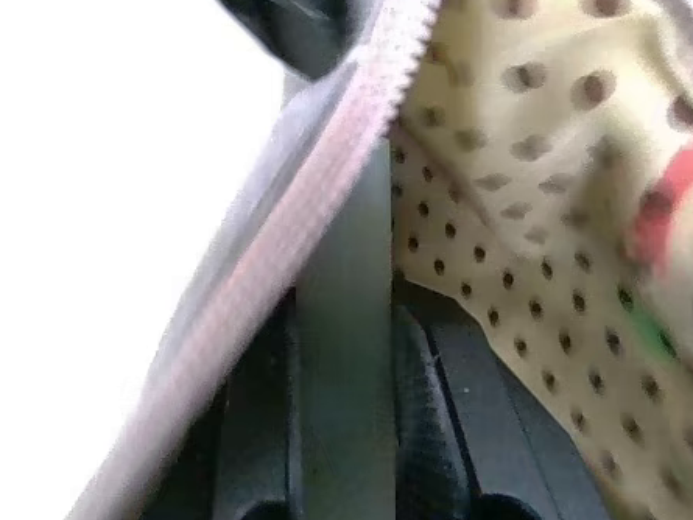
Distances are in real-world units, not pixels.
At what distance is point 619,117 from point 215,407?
0.171 ft

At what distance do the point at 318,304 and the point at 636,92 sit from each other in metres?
0.044

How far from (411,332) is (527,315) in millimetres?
32

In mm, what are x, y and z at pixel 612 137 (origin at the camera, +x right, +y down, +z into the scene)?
(29, -13, 68)

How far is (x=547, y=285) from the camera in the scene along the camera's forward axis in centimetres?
9.3

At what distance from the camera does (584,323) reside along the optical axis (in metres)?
0.089

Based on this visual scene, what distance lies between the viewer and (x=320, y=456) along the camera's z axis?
0.077 m

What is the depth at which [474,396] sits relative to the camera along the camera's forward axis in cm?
6.6

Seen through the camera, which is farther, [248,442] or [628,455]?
[628,455]

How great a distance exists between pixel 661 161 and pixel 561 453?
31mm

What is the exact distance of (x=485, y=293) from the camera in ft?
0.341

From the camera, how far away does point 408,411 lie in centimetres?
7.2

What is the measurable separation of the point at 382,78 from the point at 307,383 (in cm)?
3.9

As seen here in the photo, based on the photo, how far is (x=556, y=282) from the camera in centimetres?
9.1

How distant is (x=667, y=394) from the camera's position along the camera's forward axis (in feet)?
0.258

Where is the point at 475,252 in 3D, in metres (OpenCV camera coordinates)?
(0.021, -0.001, 0.104)

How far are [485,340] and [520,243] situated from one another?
2.7 centimetres

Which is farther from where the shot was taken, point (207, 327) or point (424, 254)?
point (424, 254)

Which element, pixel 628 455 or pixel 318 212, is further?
pixel 628 455

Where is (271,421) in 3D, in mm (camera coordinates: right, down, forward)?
(-7, 16, 61)

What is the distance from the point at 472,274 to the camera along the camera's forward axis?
0.344 ft
